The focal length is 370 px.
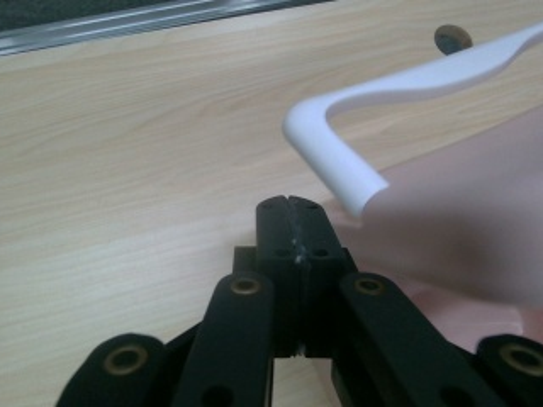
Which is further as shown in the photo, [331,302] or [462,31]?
[462,31]

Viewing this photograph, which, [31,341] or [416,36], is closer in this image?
[31,341]

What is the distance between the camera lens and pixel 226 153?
1.216 feet

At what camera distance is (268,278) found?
7.6 centimetres

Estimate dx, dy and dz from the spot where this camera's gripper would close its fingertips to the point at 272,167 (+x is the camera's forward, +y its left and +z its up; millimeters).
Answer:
(261, 3, 44)

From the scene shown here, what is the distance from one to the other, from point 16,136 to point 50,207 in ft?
0.268

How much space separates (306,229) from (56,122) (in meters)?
0.351

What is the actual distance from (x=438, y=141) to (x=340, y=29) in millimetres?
171

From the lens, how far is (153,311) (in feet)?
1.052

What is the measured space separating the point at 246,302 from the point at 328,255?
23mm

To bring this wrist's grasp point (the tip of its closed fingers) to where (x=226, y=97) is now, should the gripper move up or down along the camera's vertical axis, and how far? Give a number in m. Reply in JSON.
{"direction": "up", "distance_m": 0.120}

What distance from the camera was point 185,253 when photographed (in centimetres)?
33.8

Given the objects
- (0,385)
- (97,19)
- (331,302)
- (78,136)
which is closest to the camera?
(331,302)

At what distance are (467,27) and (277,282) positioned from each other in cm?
50.7

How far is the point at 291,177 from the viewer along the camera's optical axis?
0.375 meters

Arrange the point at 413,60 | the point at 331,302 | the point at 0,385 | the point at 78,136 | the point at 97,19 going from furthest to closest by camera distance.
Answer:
the point at 97,19, the point at 413,60, the point at 78,136, the point at 0,385, the point at 331,302

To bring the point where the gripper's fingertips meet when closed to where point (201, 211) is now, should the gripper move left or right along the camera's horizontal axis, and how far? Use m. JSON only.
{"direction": "left", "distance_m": 0.071}

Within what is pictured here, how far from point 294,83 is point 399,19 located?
16.4 cm

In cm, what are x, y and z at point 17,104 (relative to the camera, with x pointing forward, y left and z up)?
(35.0, 25.3, 9.9)

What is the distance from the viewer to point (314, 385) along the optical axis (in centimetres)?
32.6

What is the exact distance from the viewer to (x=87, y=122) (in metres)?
0.356

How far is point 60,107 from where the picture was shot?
14.02 inches

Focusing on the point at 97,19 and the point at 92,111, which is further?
the point at 97,19

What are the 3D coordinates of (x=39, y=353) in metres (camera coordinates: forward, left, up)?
(0.298, 0.195, -0.127)

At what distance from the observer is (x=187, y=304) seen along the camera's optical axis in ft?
1.072

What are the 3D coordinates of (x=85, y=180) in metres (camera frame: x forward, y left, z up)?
(0.342, 0.178, 0.022)

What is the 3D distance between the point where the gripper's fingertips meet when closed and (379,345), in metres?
0.059
